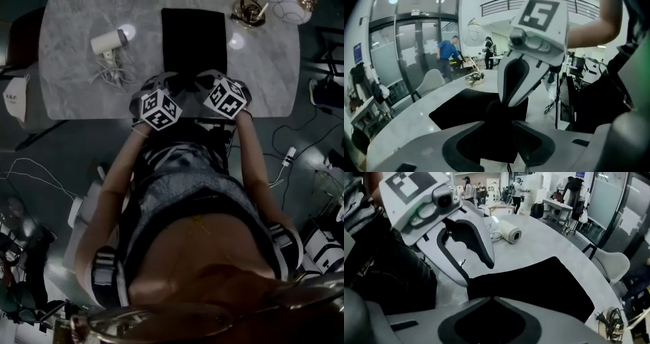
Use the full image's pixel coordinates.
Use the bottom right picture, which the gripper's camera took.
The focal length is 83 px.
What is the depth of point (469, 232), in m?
0.137
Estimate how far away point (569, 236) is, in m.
1.832
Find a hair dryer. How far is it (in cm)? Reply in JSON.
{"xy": [508, 234], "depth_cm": 33.8}
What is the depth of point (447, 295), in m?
0.211
